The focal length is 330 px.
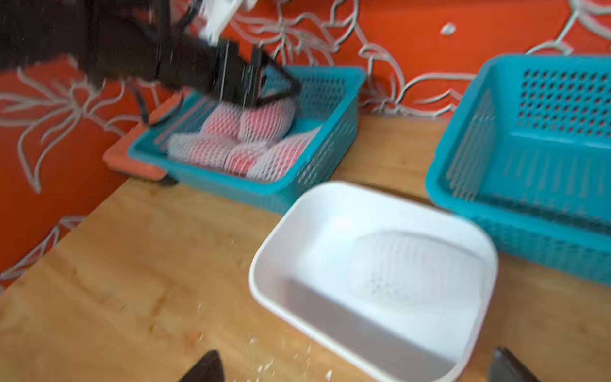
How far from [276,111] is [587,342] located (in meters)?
0.535

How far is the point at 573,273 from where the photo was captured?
0.294m

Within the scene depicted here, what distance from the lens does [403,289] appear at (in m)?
0.354

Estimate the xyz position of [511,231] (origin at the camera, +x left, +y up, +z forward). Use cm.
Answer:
(-19.8, -3.7, 28.6)

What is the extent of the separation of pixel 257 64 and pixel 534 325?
1.301 feet

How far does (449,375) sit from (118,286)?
0.501 meters

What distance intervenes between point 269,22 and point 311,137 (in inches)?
11.92

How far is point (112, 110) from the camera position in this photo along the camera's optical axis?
30.63 inches

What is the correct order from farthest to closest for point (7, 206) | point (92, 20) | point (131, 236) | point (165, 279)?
point (7, 206), point (131, 236), point (165, 279), point (92, 20)

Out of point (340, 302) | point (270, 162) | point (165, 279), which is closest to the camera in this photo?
point (340, 302)

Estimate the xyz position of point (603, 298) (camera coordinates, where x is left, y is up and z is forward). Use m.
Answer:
(-0.293, -0.099, 0.280)

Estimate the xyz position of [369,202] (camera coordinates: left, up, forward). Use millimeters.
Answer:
(-82, -13, 403)

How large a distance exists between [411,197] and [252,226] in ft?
0.827

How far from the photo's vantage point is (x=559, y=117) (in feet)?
1.293

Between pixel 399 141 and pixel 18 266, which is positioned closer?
pixel 399 141

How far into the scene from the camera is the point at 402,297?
355mm

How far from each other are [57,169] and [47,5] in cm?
50.8

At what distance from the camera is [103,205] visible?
73.9 cm

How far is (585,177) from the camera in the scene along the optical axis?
0.361 m

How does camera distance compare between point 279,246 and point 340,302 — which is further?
point 279,246

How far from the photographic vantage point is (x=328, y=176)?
530 mm

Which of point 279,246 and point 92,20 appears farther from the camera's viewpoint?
point 279,246

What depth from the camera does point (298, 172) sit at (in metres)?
0.410
